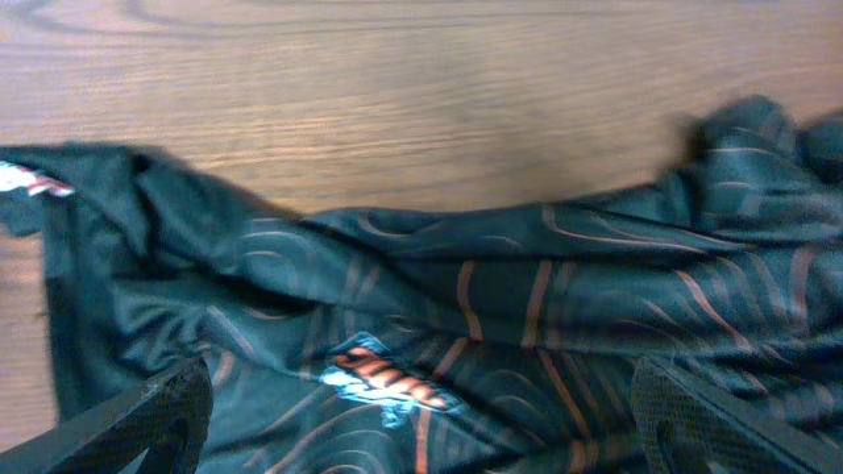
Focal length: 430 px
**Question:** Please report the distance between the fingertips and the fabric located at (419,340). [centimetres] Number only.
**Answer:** 15.0

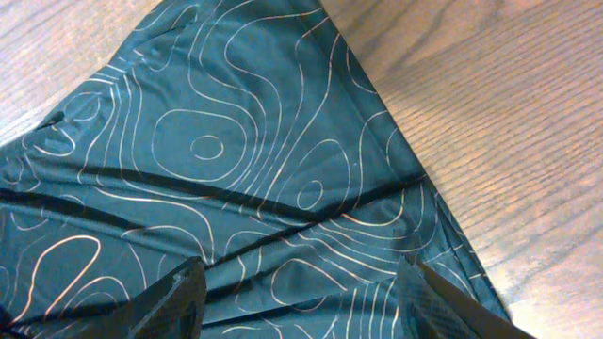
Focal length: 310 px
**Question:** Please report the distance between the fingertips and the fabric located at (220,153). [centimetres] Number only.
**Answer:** 17.6

